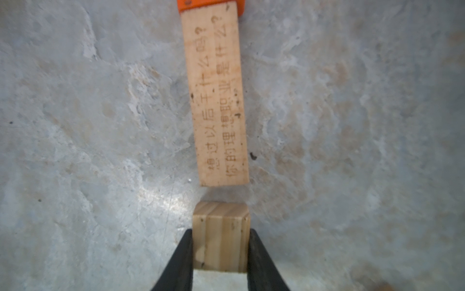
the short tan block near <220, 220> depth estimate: 3.3 inches
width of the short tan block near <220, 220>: 1.1 inches
